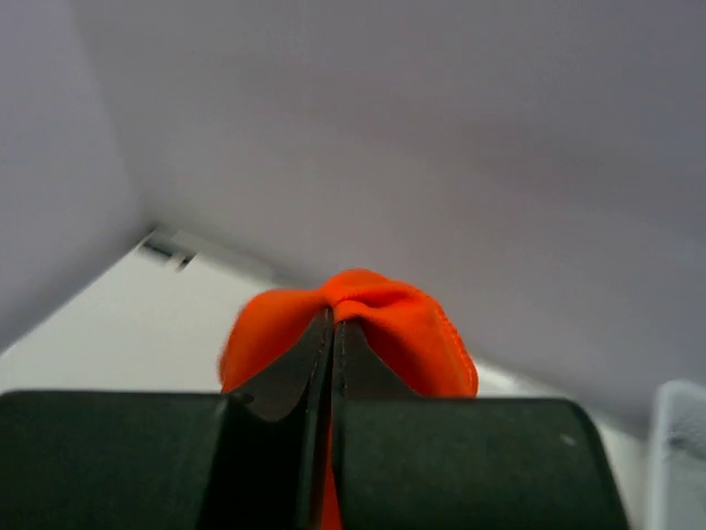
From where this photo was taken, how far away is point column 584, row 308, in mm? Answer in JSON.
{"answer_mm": 561}
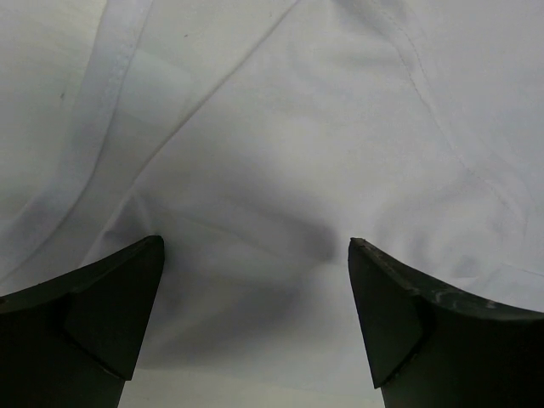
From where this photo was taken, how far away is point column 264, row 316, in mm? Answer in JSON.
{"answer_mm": 176}
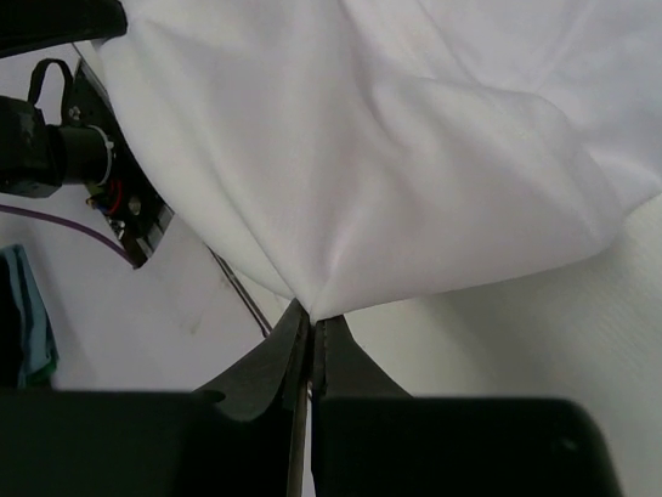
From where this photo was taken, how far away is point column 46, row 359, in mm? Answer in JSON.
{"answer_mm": 710}
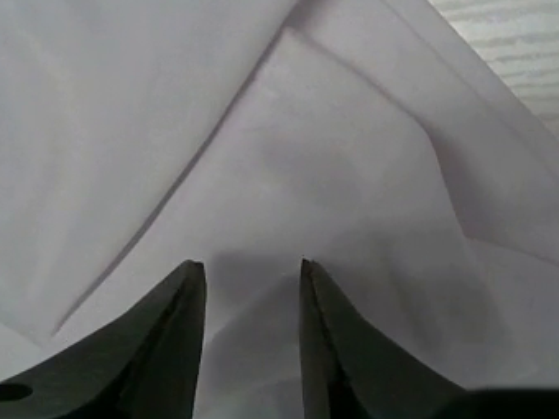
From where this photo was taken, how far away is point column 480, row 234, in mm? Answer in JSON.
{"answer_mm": 167}
